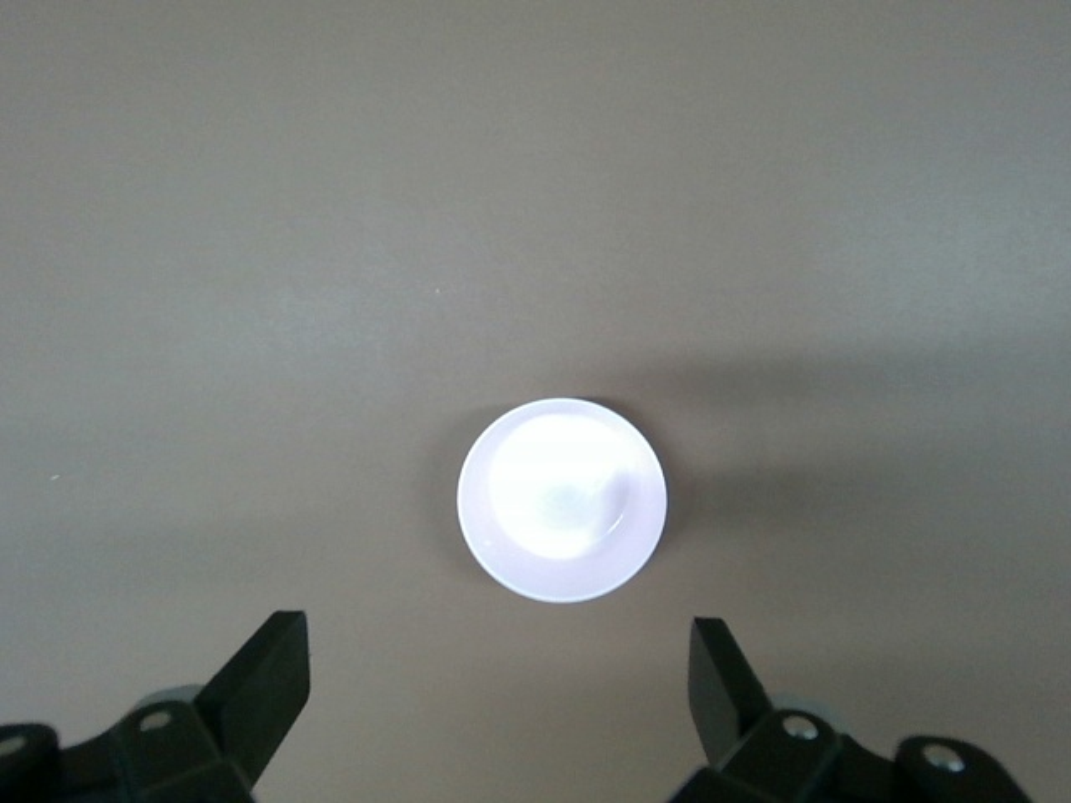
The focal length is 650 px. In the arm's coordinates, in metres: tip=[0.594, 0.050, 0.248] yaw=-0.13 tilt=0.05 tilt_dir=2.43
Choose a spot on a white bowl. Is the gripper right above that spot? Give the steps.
White bowl: at (563, 484)
Where the gripper would land: (542, 483)
Error right in the image ≈ 0.013 m
Error up in the image ≈ -0.001 m
Image right, in the arm's axes = (cos(yaw), sin(yaw)) = (cos(-0.13), sin(-0.13)) = (0.992, -0.130)
Image up, in the arm's axes = (-sin(yaw), cos(yaw)) = (0.130, 0.992)
Move = error right × image right + error up × image up = 0.013 × (0.992, -0.130) + (-0.001) × (0.130, 0.992) = (0.013, -0.003) m
Goal = tip + move = (0.594, 0.050) + (0.013, -0.003) = (0.607, 0.047) m
Length of the move = √(0.013² + (-0.003)²) = 0.013 m
Lined up (within 0.02 m)? 0.013 < 0.02, so yes
